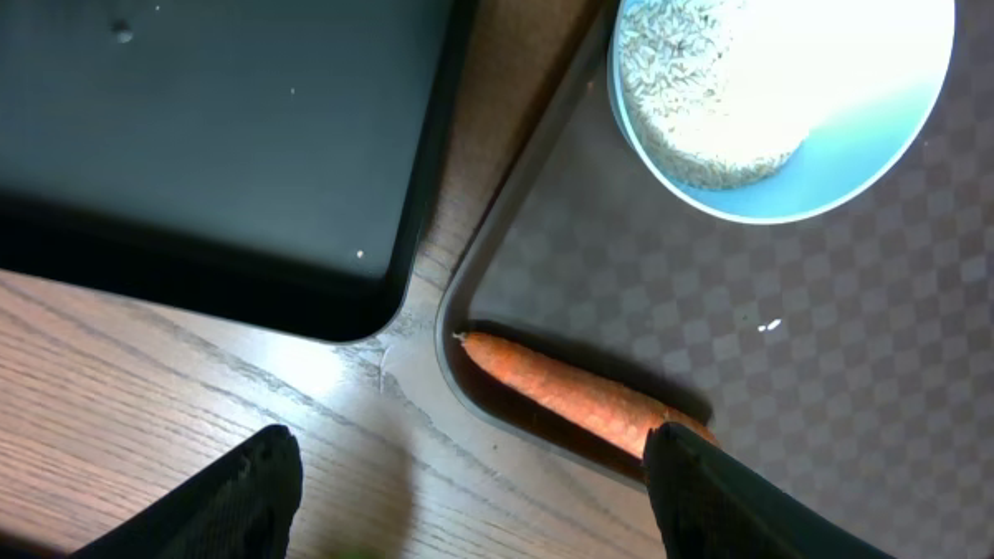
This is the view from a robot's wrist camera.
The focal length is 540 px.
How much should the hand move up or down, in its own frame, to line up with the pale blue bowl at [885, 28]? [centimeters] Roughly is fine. up 6 centimeters
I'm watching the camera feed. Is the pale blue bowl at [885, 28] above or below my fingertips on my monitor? above
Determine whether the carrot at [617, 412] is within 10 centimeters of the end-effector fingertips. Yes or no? no
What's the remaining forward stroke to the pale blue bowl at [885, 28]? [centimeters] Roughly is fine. 15 centimeters
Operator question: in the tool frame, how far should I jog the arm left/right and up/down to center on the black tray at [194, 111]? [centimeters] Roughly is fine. left 11 centimeters, up 3 centimeters
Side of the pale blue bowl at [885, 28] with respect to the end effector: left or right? right
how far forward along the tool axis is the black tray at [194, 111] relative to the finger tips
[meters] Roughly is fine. 0.15 meters
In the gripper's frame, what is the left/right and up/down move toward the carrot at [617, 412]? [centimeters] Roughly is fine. right 7 centimeters, down 9 centimeters
